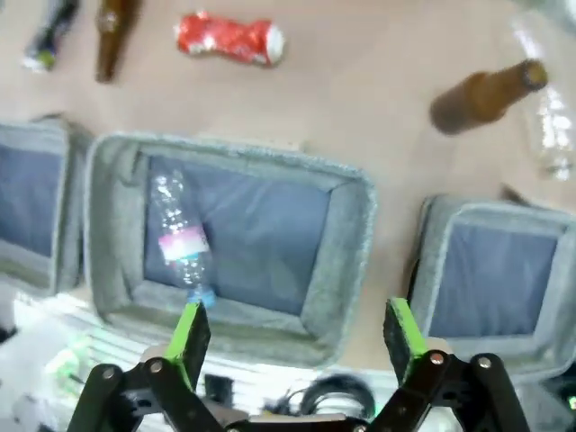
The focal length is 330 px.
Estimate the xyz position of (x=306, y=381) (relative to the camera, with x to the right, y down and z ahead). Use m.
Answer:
(0.034, 0.300, 0.569)

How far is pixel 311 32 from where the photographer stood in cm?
36.6

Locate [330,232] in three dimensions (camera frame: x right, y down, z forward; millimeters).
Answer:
(48, 11, 372)

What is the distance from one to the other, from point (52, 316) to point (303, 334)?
0.593 metres

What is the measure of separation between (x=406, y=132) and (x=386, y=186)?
0.072m

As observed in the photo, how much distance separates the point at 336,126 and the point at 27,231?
0.500 meters

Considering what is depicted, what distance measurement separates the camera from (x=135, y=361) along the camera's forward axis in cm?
58.5

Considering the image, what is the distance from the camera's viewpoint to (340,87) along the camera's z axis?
37.1cm

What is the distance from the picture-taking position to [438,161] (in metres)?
0.373

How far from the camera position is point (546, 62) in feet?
1.128

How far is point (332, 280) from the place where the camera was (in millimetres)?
370

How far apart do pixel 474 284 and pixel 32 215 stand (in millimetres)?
663

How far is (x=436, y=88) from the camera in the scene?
36.3cm

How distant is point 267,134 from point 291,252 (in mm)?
144

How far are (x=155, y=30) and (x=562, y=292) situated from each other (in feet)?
2.332

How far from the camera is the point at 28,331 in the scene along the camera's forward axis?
0.525m

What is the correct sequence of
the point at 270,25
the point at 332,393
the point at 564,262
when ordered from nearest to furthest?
1. the point at 270,25
2. the point at 564,262
3. the point at 332,393

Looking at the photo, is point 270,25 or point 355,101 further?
point 355,101

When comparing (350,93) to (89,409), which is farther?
(350,93)

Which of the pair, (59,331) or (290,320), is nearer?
(290,320)

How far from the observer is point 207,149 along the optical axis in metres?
0.309

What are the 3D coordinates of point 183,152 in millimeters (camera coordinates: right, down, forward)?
(-123, -82, 364)

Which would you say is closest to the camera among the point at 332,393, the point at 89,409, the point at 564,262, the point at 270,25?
the point at 89,409
